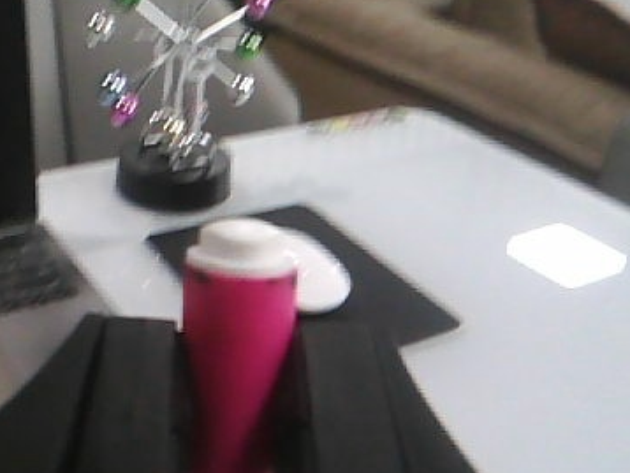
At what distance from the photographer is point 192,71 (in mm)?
702

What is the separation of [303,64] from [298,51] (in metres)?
0.030

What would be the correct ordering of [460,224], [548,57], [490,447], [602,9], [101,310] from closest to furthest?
[490,447] → [101,310] → [460,224] → [602,9] → [548,57]

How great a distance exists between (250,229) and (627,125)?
1017 millimetres

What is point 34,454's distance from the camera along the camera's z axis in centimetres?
8.2

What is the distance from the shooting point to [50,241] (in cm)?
64.4

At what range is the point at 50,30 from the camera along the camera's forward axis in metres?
0.938

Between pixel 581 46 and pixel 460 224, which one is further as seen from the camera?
pixel 581 46

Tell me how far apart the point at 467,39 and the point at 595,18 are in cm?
21.4

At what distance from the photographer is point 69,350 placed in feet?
0.340

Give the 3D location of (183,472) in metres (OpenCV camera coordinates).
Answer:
(-0.016, 0.028, 0.103)

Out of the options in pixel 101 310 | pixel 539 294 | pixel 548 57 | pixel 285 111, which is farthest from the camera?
pixel 548 57

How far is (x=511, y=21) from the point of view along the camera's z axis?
1.749 metres

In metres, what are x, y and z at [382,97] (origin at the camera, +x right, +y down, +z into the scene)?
(0.121, -0.249, 1.550)

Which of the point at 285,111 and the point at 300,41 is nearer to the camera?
the point at 285,111

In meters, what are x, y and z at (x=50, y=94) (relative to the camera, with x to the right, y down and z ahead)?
(-0.297, -0.160, 0.941)

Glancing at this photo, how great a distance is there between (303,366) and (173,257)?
0.570 m

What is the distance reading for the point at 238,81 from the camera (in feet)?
2.502

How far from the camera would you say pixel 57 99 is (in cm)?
95.2

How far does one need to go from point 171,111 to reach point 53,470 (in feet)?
2.270

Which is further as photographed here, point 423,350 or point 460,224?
point 460,224

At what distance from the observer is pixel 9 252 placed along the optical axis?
24.56 inches
